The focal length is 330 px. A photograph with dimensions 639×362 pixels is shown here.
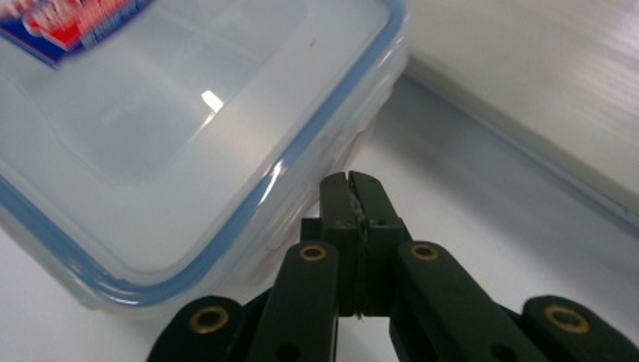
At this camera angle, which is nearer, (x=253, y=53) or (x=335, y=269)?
(x=335, y=269)

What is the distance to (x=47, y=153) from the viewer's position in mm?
163

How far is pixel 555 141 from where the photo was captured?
0.138 metres

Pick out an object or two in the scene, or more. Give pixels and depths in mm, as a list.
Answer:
- container (181, 128): 169 mm

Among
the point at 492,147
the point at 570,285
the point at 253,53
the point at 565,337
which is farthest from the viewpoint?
the point at 253,53

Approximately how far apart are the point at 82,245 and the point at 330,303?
12.8 centimetres

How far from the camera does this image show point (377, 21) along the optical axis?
18.4cm

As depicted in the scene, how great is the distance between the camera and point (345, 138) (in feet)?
0.540

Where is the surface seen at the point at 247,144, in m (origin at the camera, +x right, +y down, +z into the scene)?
(-0.035, -0.018, 0.163)

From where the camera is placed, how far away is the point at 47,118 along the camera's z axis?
0.172 metres

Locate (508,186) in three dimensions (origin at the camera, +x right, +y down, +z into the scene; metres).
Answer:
(0.085, 0.003, 0.147)

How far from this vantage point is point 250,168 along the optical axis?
0.509ft

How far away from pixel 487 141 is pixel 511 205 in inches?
1.32

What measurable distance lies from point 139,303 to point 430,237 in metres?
0.117

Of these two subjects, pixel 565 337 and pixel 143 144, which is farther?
pixel 143 144

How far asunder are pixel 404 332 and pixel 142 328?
10.3 cm

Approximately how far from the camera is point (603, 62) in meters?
0.155

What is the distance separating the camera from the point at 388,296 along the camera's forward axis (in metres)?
0.078
